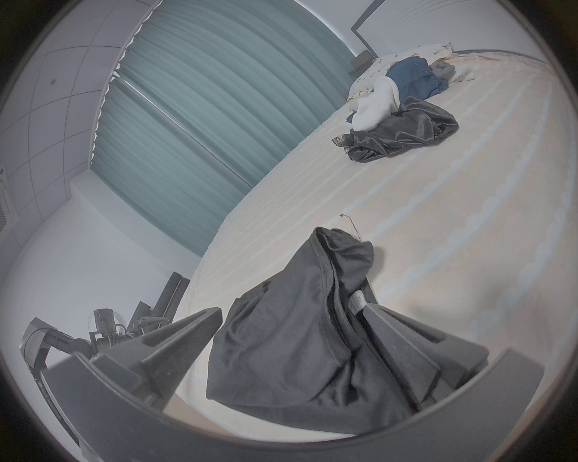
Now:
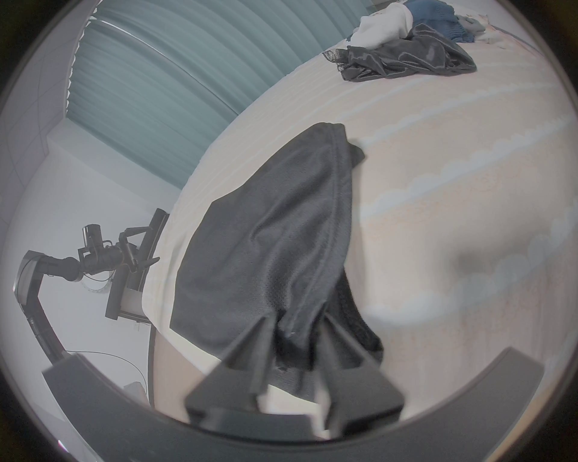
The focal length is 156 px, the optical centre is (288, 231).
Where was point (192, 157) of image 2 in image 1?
[209, 225]
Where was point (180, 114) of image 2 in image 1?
[199, 185]
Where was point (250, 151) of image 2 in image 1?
[278, 229]
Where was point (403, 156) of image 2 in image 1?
[417, 235]
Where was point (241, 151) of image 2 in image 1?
[268, 228]
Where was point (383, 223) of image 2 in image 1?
[412, 292]
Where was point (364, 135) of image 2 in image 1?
[382, 219]
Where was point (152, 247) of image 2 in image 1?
[166, 310]
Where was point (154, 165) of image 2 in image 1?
[173, 231]
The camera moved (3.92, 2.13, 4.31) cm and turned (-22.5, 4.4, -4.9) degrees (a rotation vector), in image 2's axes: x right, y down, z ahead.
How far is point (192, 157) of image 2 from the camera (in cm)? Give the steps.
Same point in image 1: (209, 225)
Lens distortion: too large to triangulate
Estimated depth ≈ 172.4 cm
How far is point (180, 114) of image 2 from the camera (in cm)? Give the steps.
Same point in image 1: (199, 185)
Lens distortion: too large to triangulate
Estimated depth ≈ 120.8 cm
